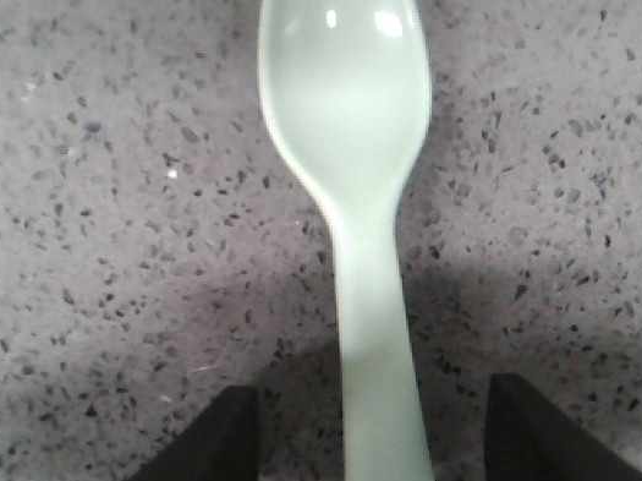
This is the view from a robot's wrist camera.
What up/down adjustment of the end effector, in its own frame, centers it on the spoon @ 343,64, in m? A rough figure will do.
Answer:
Move the gripper 0.07 m up.
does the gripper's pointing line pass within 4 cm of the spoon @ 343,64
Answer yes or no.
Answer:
no
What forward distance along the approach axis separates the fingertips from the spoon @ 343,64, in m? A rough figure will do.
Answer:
0.02 m more.
